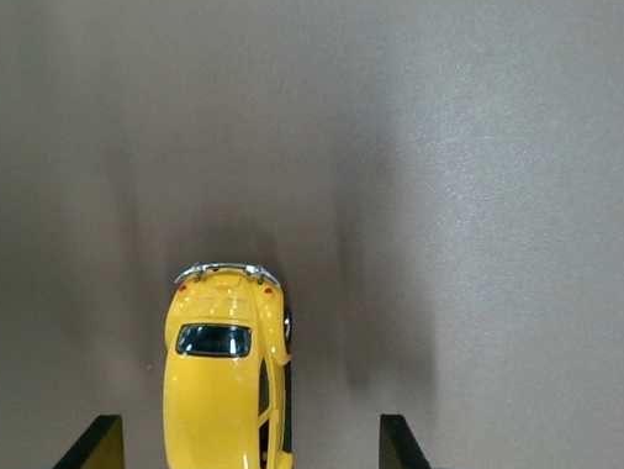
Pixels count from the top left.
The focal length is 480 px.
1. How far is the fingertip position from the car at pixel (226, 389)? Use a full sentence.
The car at pixel (226, 389) sits 17 millimetres from the gripper's fingertips.
